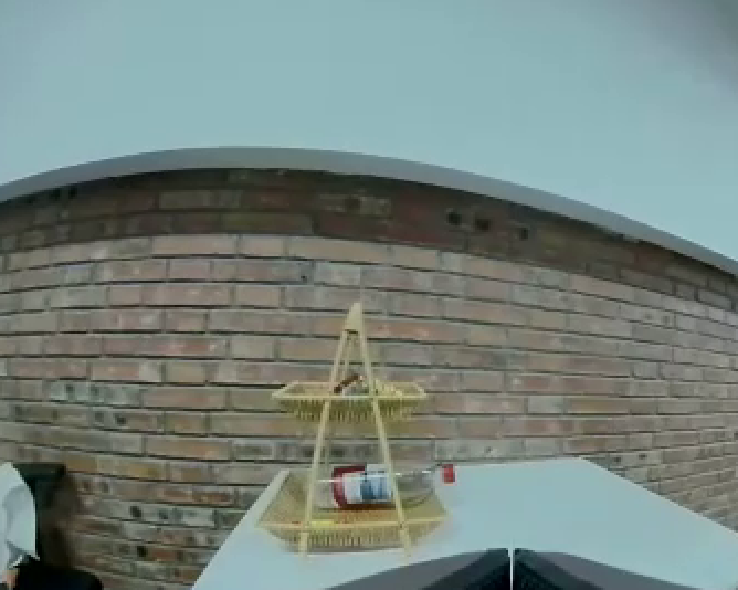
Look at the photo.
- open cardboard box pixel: Not visible
- tiered bamboo basket rack (x, y): x=352, y=467
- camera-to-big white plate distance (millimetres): No big white plate visible
